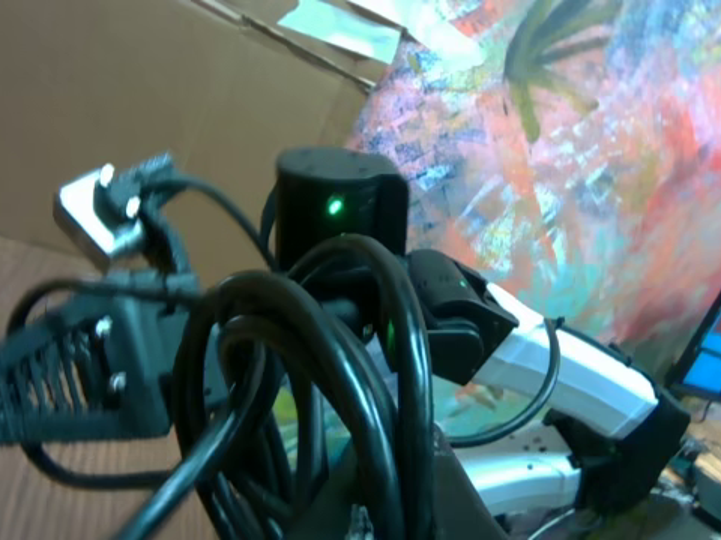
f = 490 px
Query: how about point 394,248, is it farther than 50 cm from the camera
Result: No.
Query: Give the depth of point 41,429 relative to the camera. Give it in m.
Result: 0.187 m.
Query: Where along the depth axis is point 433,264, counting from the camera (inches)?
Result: 12.7 in.
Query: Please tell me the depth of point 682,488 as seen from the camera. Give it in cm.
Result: 108.0 cm.
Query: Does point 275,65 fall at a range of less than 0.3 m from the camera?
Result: No.
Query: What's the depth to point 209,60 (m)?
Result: 0.714 m.
